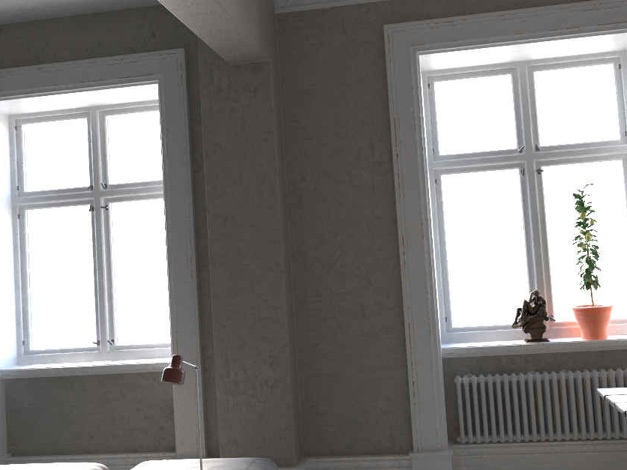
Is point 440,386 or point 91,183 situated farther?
point 91,183

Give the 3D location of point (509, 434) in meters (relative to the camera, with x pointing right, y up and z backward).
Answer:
(1.21, -1.24, -4.06)

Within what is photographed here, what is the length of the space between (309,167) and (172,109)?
100cm

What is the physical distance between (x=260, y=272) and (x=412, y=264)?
0.94m

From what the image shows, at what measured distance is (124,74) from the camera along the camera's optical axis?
4519 millimetres

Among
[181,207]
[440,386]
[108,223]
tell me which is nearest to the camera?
[440,386]

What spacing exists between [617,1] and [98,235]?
12.5 feet

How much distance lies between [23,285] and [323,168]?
8.17 feet

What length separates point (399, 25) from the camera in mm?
4151

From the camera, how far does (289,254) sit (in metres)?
4.25

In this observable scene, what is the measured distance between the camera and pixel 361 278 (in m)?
4.17

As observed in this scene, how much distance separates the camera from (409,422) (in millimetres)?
4079

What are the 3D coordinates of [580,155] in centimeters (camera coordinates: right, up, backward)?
(177, 53, -428)

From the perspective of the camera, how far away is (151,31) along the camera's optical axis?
14.8 ft

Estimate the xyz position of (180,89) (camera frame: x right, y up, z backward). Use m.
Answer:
(-0.87, 0.96, -4.43)

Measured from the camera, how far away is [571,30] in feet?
12.9

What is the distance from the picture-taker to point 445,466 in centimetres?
397

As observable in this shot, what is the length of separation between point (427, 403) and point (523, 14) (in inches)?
96.9

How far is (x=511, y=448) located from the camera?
13.5 feet

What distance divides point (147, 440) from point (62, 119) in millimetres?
2419

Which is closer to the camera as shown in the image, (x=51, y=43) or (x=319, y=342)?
(x=319, y=342)

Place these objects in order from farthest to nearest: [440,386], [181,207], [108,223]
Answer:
[108,223]
[181,207]
[440,386]

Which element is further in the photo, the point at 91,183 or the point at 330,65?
the point at 91,183
